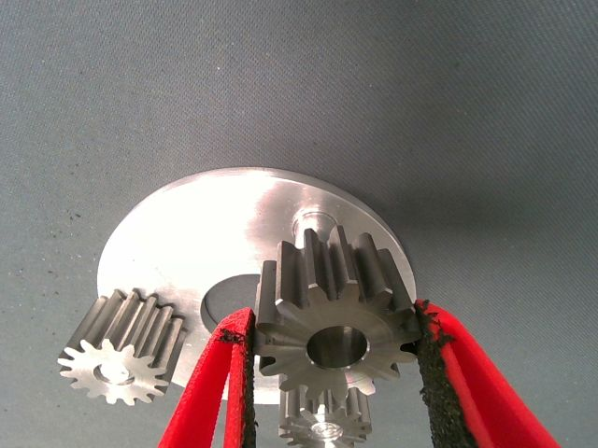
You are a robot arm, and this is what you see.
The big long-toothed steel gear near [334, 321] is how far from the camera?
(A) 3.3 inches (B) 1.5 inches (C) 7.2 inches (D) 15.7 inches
(A) 3.3 inches
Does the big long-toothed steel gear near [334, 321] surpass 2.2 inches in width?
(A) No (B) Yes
(A) No
